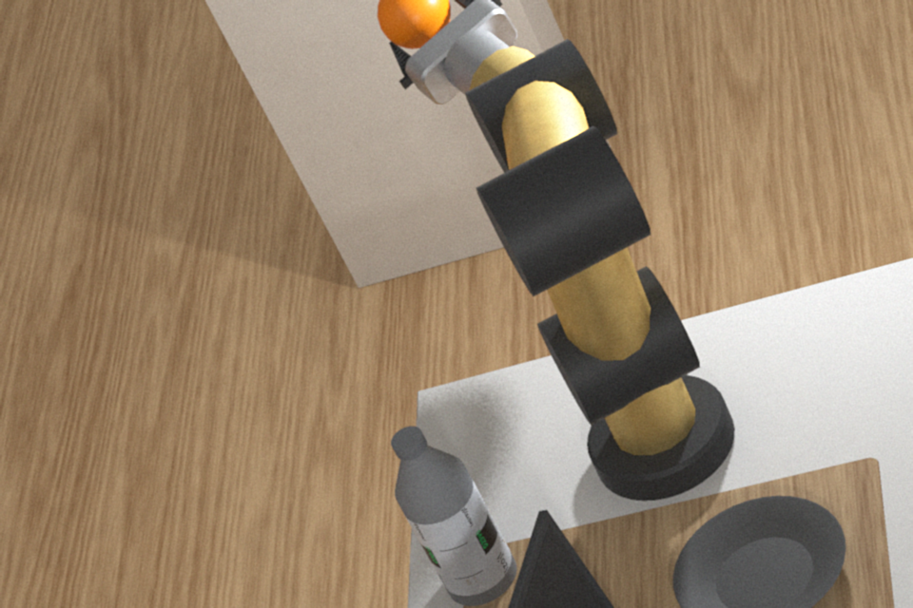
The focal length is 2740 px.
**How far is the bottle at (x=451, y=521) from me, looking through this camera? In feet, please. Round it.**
8

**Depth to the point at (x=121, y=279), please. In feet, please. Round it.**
14

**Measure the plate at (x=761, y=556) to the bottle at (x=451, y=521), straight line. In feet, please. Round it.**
1

